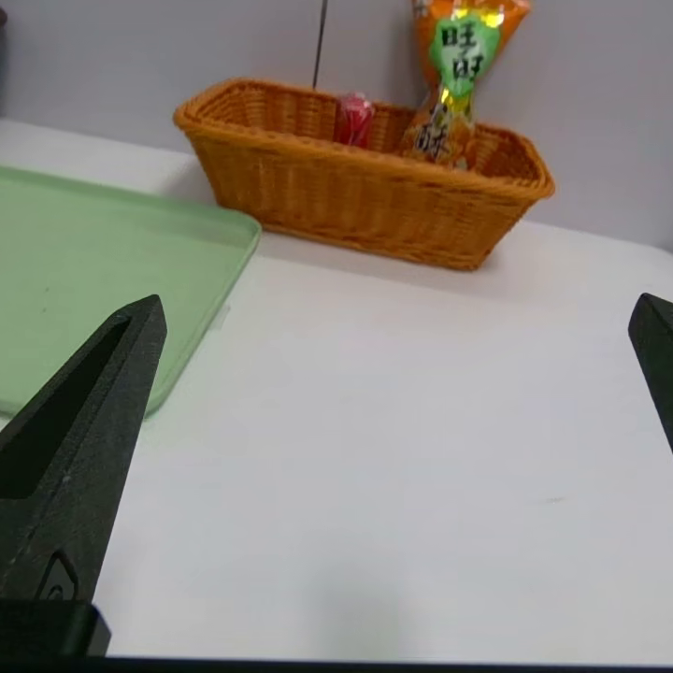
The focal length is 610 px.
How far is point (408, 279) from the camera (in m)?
0.473
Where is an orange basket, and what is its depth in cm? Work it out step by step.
Pixel: (365, 199)
Edge pixels: (187, 137), (527, 209)
Apparent span = √((527 − 187)² + (209 − 137)²) = 348 px
True span ≈ 25.4 cm
Depth = focal length × true span / apparent span = 610 × 25.4 / 348 = 44.5 cm
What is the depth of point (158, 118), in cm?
62.3
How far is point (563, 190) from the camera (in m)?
0.624
